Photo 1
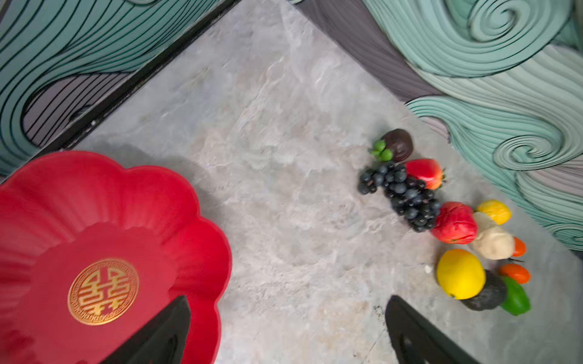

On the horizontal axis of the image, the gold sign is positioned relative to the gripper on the left.
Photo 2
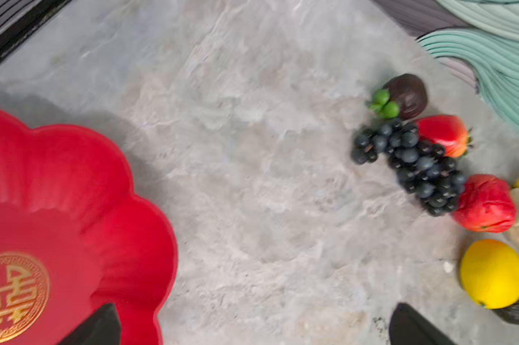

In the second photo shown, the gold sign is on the left.
